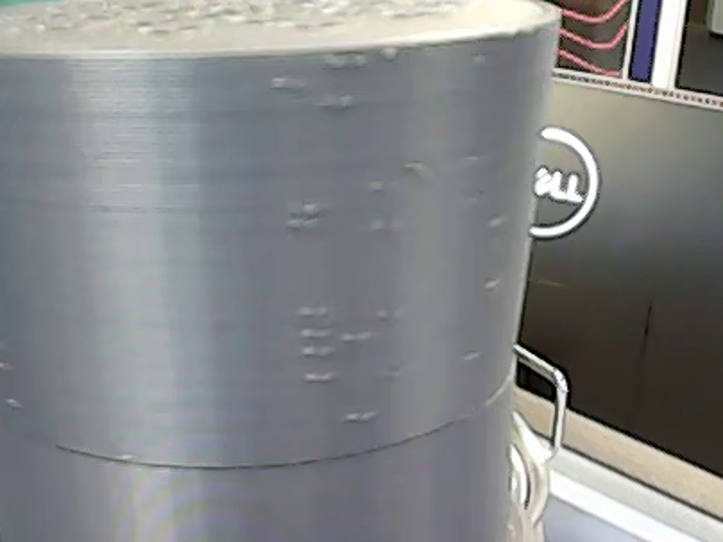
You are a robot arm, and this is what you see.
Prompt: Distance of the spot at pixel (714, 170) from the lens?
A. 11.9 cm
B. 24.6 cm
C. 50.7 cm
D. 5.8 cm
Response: C.

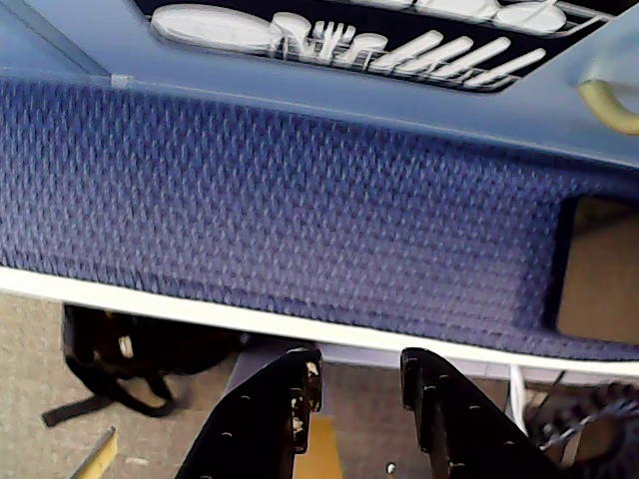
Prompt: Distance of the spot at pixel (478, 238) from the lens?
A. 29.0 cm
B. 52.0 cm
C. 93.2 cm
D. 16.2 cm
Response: A.

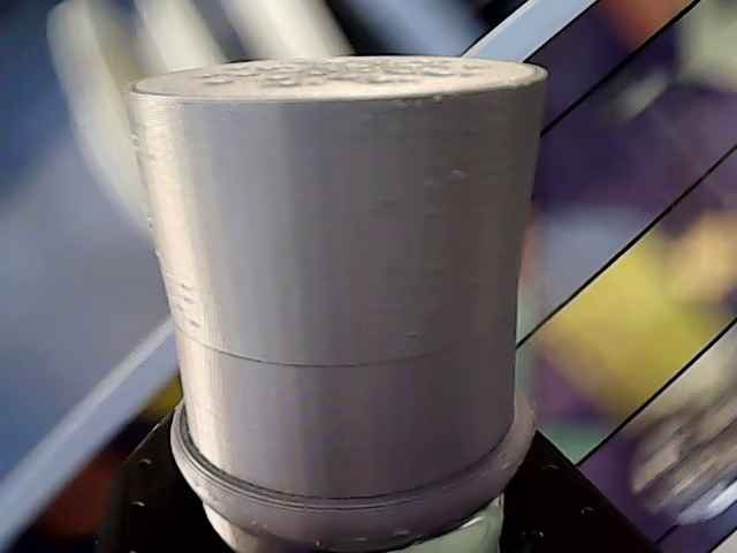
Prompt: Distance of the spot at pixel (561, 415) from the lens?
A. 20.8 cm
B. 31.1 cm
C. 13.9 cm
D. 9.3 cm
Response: B.

